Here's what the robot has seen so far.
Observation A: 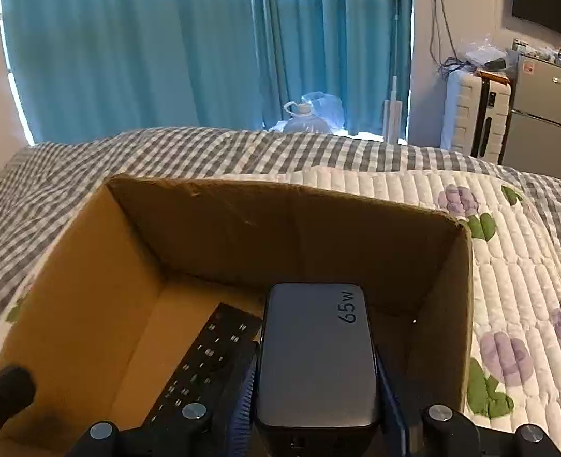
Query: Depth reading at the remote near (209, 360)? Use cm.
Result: 19.5 cm.
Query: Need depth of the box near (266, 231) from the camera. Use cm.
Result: 18.0 cm.
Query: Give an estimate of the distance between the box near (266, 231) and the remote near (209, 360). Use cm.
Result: 9.5 cm.
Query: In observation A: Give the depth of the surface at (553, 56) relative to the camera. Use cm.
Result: 94.1 cm.
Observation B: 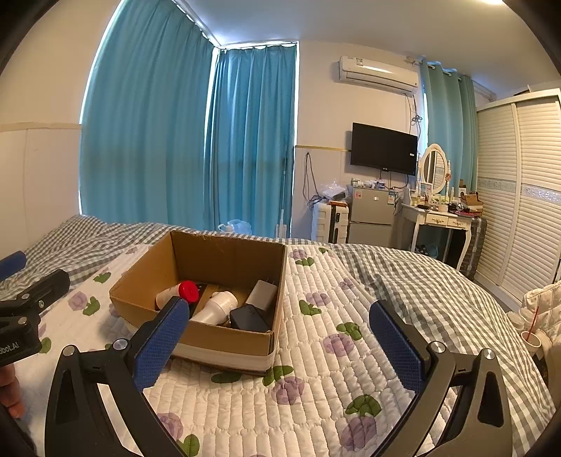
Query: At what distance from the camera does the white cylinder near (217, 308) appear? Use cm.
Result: 30.3 cm.
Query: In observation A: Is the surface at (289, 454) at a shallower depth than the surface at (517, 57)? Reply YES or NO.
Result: YES.
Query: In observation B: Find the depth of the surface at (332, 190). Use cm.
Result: 179.1 cm.
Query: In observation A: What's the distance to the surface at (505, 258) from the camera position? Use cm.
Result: 22.3 cm.
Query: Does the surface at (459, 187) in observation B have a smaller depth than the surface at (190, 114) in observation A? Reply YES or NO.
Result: NO.
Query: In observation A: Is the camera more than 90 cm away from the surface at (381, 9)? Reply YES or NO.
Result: YES.
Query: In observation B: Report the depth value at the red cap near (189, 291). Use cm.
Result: 30.4 cm.
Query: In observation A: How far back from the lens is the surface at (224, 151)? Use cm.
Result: 42.7 cm.
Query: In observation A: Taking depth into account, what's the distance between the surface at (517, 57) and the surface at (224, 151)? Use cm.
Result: 147.9 cm.
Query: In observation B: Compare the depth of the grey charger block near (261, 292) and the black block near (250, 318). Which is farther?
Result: The grey charger block.
